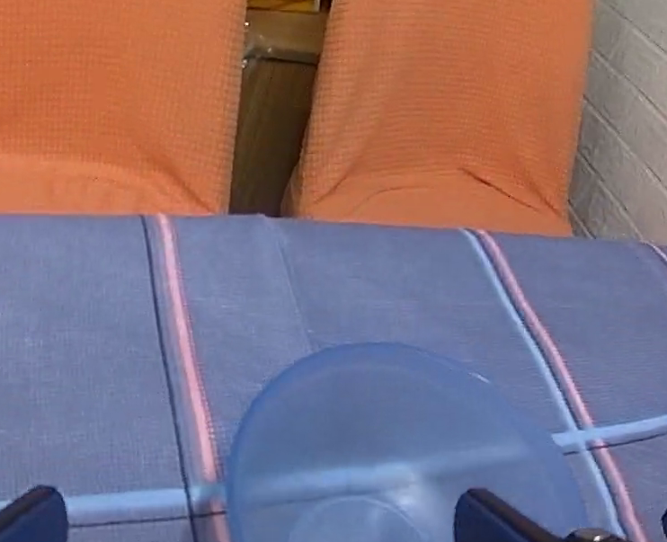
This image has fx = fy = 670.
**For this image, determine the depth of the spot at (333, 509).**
That's 7.7 inches.

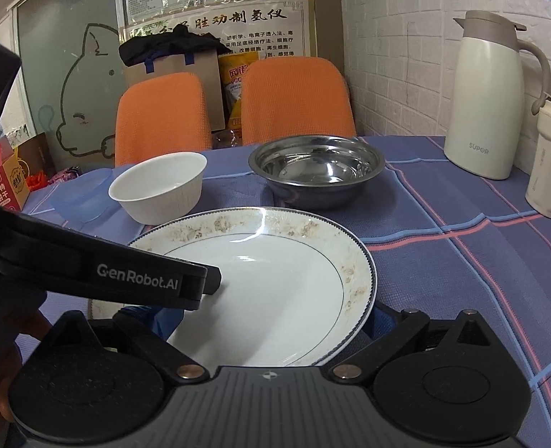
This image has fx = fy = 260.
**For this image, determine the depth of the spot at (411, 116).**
That's 26.9 inches.

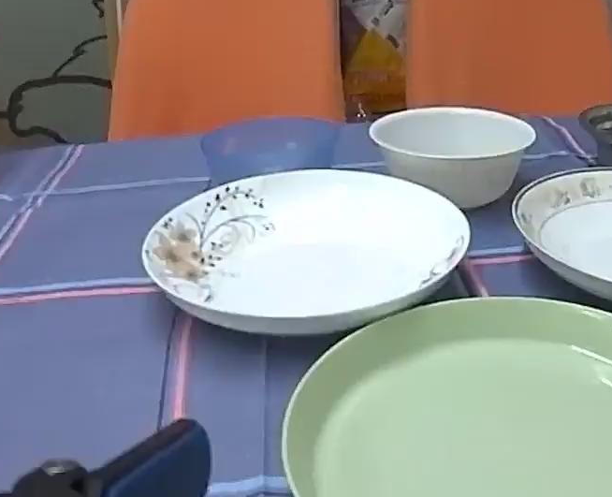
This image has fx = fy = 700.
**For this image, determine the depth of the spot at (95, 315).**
That's 14.8 inches.

